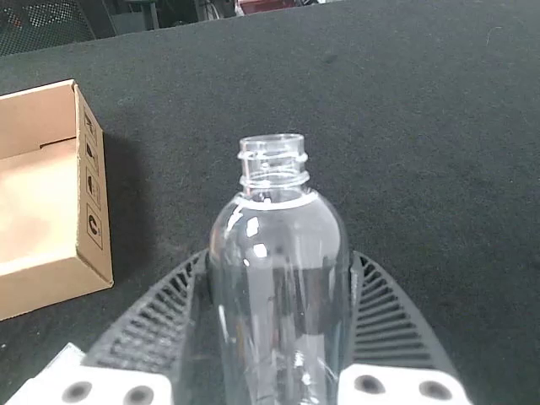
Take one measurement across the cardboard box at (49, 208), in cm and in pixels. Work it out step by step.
Actual span ≈ 15.0 cm
Endpoints: (41, 87), (56, 301)
Span in pixels = √((56 - 41)² + (301 - 87)²) = 215 px
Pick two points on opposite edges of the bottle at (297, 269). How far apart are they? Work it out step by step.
Actual span ≈ 4.0 cm
Endpoints: (211, 269), (348, 269)
Span in pixels = 348 - 211 = 137 px
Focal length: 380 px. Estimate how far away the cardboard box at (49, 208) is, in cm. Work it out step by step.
Depth = focal length · actual span / span in pixels = 380 · 15.0 / 215 = 26.5 cm
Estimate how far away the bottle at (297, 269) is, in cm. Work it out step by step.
Depth = focal length · actual span / span in pixels = 380 · 4.0 / 137 = 11.1 cm
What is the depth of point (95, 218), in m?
0.24
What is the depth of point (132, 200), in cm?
27.7
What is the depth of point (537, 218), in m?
0.25
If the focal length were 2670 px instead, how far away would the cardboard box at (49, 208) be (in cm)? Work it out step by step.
Depth = focal length · actual span / span in pixels = 2670 · 15.0 / 215 = 186.3 cm
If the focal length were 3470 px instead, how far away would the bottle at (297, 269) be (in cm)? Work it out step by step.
Depth = focal length · actual span / span in pixels = 3470 · 4.0 / 137 = 101.3 cm
